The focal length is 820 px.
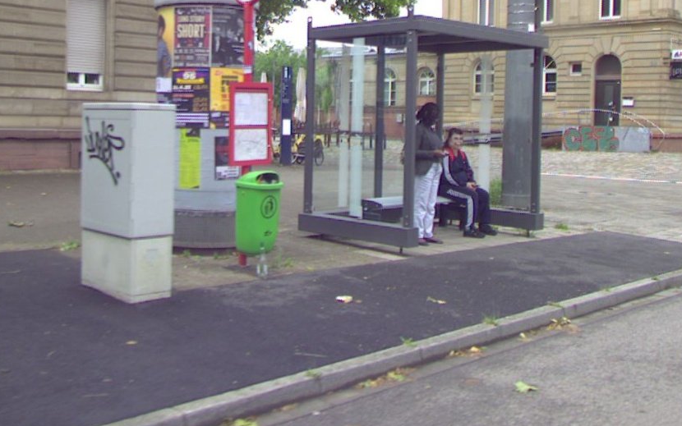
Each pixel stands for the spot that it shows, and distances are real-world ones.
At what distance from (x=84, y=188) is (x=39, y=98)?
1003cm

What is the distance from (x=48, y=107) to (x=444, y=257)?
987cm

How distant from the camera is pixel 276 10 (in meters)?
34.3

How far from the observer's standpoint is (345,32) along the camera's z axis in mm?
9226

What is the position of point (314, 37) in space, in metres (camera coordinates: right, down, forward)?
(-0.32, -2.00, 9.55)

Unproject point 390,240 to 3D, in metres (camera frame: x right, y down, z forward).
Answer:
(0.50, 0.27, 8.88)

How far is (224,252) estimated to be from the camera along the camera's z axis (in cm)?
814

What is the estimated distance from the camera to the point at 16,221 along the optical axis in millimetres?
9416

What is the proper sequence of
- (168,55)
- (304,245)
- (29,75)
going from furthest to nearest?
1. (29,75)
2. (304,245)
3. (168,55)

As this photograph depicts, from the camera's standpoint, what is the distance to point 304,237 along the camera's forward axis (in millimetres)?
9636

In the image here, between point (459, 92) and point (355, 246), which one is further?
point (459, 92)

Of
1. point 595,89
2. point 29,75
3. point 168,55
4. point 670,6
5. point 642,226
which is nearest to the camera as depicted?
point 168,55

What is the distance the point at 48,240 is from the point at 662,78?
3536 cm

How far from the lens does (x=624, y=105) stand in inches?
1572

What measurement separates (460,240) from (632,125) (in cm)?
3043

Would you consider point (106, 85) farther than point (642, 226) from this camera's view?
Yes

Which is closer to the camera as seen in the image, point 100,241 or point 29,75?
point 100,241

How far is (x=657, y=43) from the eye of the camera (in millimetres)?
38647

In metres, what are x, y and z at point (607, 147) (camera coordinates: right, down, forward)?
(11.79, -2.93, 38.79)

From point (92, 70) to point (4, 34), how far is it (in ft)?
7.29

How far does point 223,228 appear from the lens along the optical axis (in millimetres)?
8157

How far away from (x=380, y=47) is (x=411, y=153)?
2.28 metres

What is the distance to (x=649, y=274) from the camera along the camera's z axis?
345 inches
